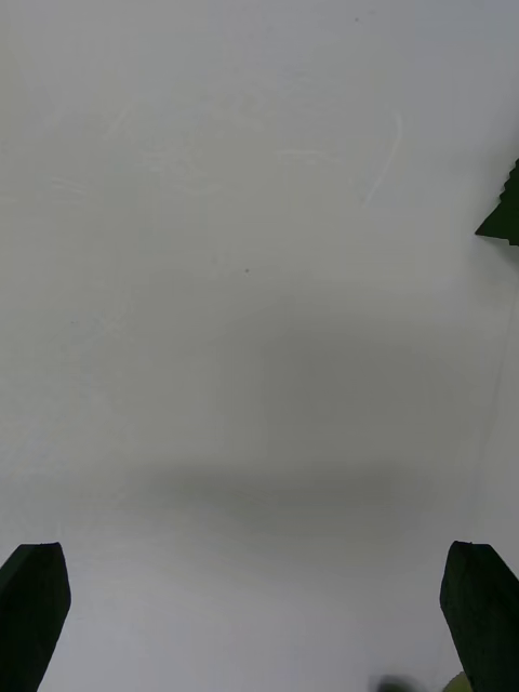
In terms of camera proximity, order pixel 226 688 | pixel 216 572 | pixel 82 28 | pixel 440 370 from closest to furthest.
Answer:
pixel 82 28, pixel 440 370, pixel 216 572, pixel 226 688

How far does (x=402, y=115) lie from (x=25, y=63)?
0.12 metres

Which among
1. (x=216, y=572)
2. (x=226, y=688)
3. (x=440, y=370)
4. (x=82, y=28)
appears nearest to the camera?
(x=82, y=28)

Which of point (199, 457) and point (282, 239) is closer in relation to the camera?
point (282, 239)

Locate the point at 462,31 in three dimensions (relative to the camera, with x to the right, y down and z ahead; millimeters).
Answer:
(67, -103, 137)

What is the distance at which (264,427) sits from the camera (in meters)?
0.18

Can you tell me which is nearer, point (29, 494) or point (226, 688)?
point (29, 494)

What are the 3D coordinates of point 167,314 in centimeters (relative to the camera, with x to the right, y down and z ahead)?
(-3.5, -1.2, 16.3)

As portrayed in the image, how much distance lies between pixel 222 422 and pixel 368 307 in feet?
0.25

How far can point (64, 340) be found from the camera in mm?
164

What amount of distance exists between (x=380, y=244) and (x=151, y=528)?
0.16 meters

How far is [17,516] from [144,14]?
205mm

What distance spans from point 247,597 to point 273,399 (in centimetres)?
11.8

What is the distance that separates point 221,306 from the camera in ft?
0.54

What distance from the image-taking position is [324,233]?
15.7cm

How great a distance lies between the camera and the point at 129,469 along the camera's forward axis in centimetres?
18.8

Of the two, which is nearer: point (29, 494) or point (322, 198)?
point (322, 198)

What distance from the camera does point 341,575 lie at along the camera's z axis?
222 millimetres

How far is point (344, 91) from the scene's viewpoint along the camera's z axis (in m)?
0.14

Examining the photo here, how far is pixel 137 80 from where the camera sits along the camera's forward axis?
135 mm

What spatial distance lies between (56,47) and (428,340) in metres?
0.17

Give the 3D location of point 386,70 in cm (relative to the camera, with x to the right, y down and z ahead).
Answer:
(4.3, -9.2, 13.9)

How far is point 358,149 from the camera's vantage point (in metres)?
0.15
